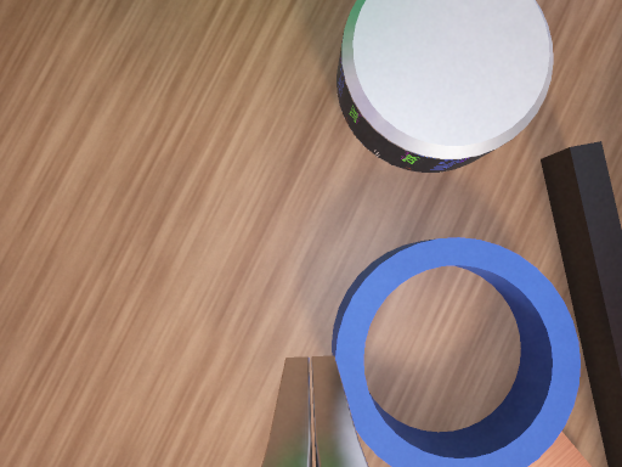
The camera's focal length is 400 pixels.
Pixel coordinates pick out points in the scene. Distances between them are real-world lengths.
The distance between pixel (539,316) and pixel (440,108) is 3.6 inches.
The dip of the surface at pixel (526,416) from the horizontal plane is 90°.
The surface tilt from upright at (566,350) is 90°.
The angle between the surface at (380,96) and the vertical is 90°.
